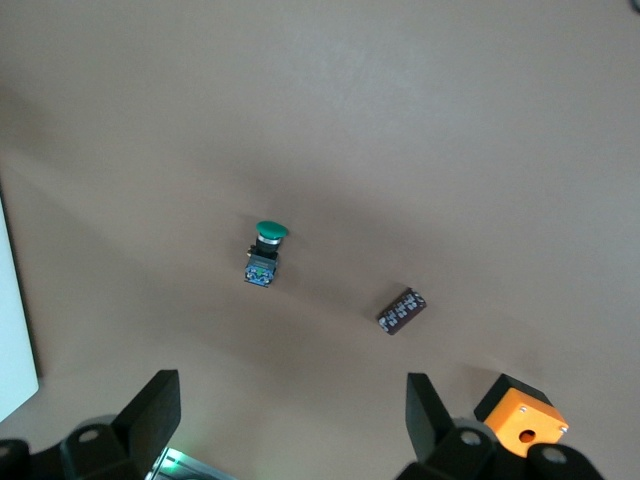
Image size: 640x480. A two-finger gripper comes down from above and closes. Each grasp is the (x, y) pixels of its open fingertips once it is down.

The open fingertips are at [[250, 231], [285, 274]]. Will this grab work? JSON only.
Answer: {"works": true}

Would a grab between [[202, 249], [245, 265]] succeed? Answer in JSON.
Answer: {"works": false, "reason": "finger_hits_object"}

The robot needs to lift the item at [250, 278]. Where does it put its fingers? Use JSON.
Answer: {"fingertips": [[243, 244], [287, 258]]}

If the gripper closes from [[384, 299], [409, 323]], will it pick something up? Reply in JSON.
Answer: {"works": true}

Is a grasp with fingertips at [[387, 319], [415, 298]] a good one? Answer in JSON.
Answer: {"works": false, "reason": "too_narrow"}

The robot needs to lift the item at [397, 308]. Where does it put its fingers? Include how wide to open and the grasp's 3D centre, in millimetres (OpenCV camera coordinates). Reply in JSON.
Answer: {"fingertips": [[385, 292], [414, 325]], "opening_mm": 62, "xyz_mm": [102, 90, 512]}

